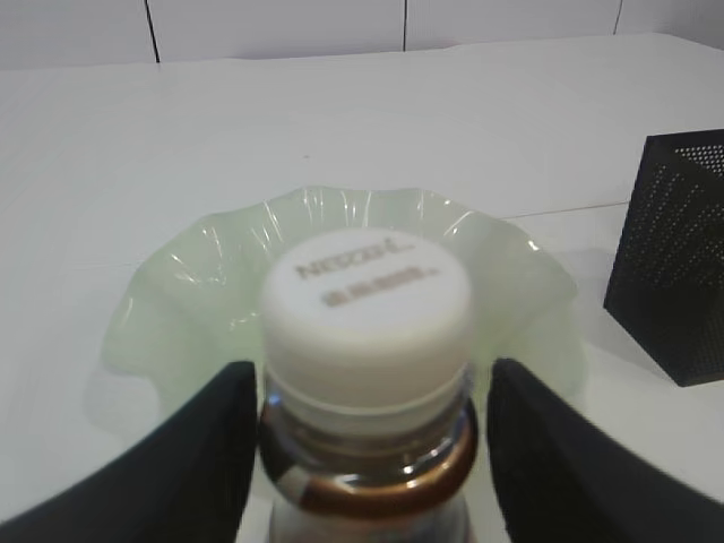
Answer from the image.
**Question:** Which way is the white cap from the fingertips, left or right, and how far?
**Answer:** Should be 0.3 cm left.

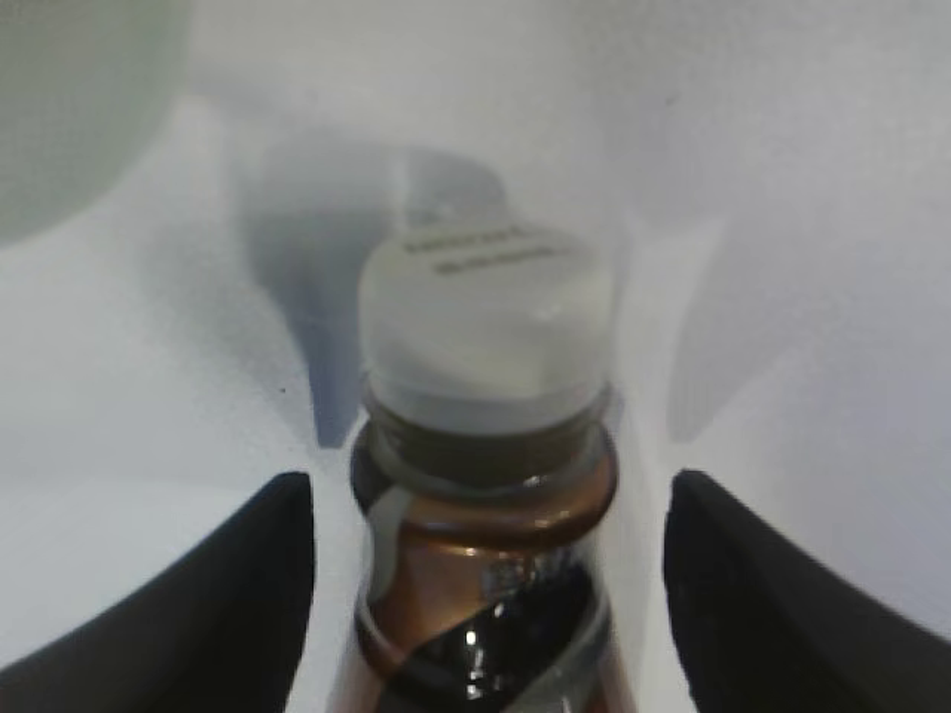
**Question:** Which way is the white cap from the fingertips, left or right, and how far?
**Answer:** Should be 0.1 cm left.

